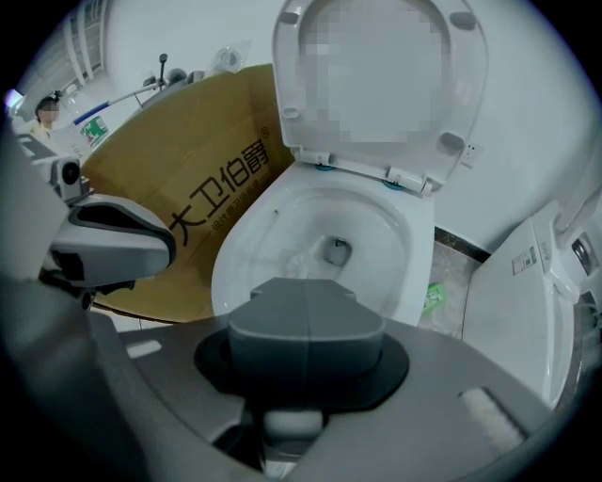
Q: Depth estimate for the drain at pixel (338,249), please. Answer in millimetres.
A: approximately 522 mm
Q: How much distance lies between the point at (228,122) and the drain at pixel (338,249), point to point in millimetres?
A: approximately 510 mm
Q: How far from the camera would you say the point at (192,275) is in millimetres?
A: approximately 319 mm
Q: Estimate the distance from the camera to the point at (284,243). Answer in millimetres.
A: approximately 370 mm
Q: Based on this photo, what's the distance between the point at (368,127) and the point at (192,275) in millimetres?
A: approximately 526 mm
Q: Under 170 mm from the camera, the point at (318,151)?
A: no
Q: Tell me how far into the scene the point at (258,184) sits, measured from the camera. Answer in millimetres.
A: approximately 411 mm
Q: How far from the point at (284,243) is the point at (318,151) in millimetres?
A: approximately 241 mm
